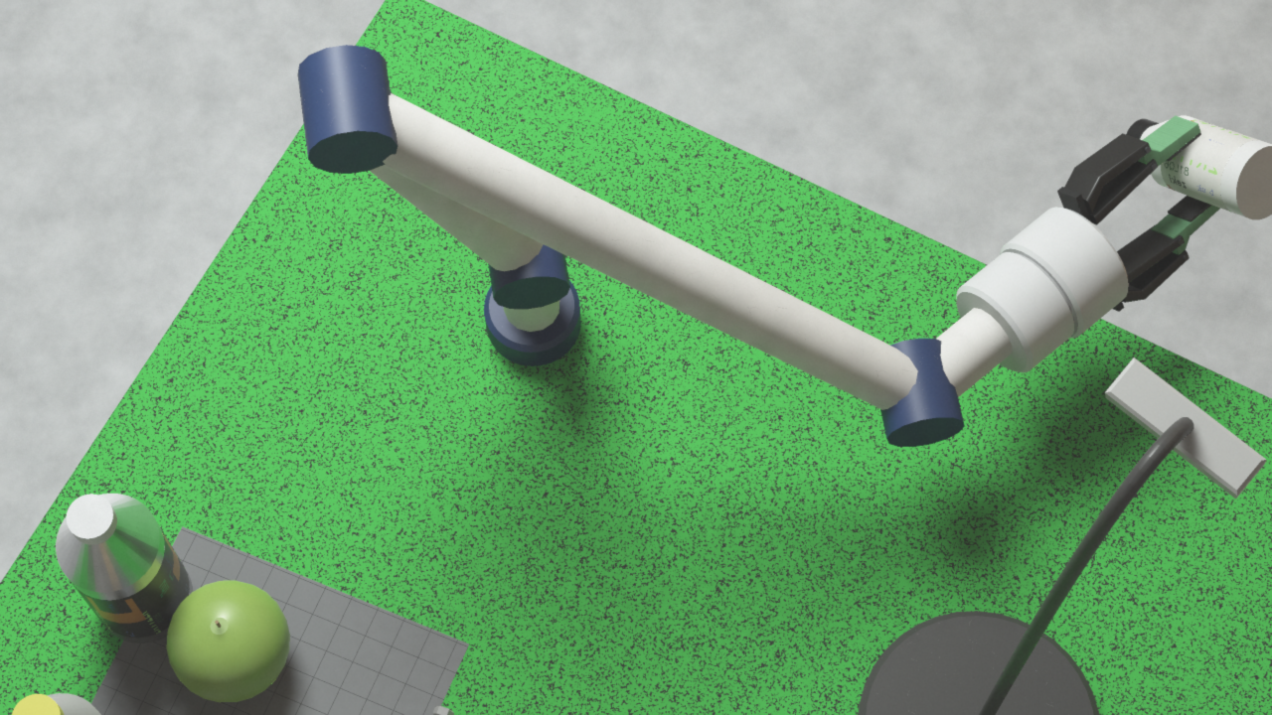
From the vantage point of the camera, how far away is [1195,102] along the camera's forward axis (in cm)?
278.4

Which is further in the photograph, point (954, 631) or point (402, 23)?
point (402, 23)

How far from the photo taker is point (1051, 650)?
1659 mm

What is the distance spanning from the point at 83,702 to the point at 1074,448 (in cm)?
72.1

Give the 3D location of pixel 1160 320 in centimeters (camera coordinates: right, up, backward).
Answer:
(58.9, 4.2, -268.0)

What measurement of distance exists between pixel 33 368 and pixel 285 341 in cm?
98.5

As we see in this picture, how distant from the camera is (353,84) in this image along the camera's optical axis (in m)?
1.408

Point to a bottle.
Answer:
[122, 565]

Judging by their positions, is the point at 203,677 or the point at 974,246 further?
the point at 974,246

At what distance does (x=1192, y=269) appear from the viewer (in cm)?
270.3

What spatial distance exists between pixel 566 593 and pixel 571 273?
0.249 m

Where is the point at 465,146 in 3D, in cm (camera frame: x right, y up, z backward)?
(-10.3, 12.8, -144.6)

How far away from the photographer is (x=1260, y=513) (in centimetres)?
171.5

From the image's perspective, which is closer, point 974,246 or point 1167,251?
point 1167,251

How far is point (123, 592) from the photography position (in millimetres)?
1573

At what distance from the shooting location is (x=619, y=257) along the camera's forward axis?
149.9cm

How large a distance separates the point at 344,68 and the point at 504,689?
0.486 metres

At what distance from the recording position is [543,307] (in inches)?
66.94
